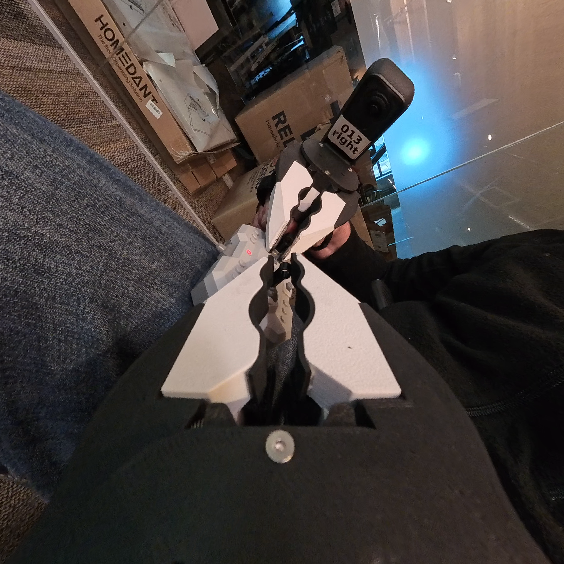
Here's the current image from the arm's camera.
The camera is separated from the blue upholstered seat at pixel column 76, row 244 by 0.102 m.
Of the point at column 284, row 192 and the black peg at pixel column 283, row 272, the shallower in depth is the black peg at pixel column 283, row 272.
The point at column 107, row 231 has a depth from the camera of 0.114 m.
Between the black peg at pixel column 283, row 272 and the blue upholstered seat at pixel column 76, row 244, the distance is 0.099 m.
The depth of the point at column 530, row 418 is 0.143 m.
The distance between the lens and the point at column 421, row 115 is 0.864 m.
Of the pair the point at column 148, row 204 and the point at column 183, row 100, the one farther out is the point at column 183, row 100.
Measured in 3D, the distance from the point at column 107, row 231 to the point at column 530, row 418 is 0.258 m.
